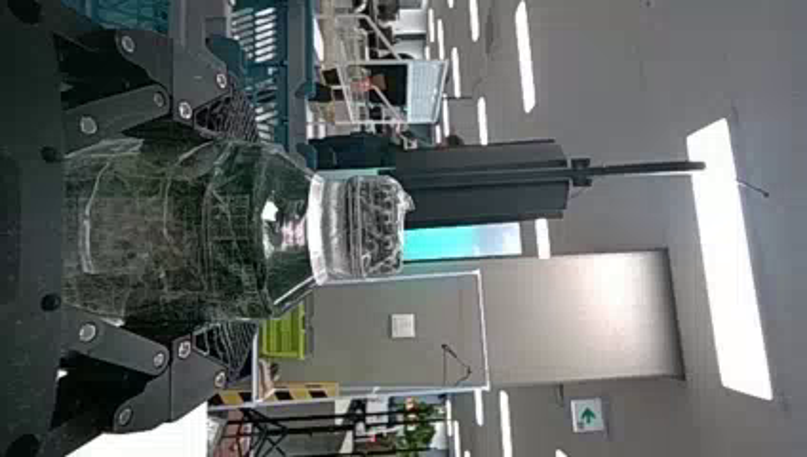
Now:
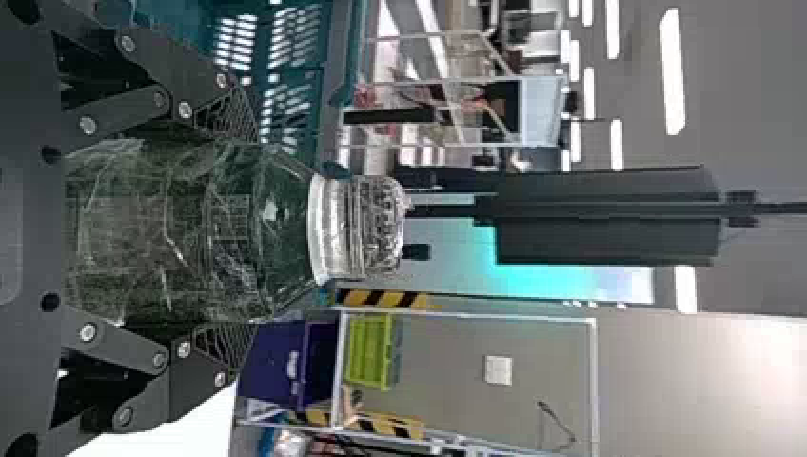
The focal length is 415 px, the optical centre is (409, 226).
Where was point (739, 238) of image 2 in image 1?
[579, 195]
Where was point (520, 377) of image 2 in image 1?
[422, 328]
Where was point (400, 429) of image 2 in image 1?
[317, 392]
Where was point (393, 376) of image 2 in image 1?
[309, 344]
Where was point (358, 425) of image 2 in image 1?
[275, 397]
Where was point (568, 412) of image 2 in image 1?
[463, 351]
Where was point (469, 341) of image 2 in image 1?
[374, 304]
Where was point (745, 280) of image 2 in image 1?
[584, 229]
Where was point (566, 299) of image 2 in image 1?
[452, 258]
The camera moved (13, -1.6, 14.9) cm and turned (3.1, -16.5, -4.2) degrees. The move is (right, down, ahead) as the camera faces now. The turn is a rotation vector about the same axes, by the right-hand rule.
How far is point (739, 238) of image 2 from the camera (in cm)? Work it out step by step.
In image 1: (579, 195)
Lens distortion: small
Without the rotation = (579, 195) rotated by (-3.1, 16.5, 4.2) degrees = (743, 234)
Disparity in x = 743 - 739 = 4 px, too small to triangulate
Depth by eye ≈ 269.0 cm
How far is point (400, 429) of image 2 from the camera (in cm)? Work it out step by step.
In image 1: (317, 392)
Lens distortion: small
Without the rotation = (317, 392) rotated by (-3.1, 16.5, 4.2) degrees = (425, 411)
Disparity in x = 425 - 400 = 25 px
Pixels from centre = 425 - 409 = 16 px
Depth = (focal length * move right - pixels from centre * move ahead) / disparity = (415 * 13 - 16 * 14.9) / 25 = (5395 - 238.4) / 25 = 5156.6 / 25 = 206.3 cm
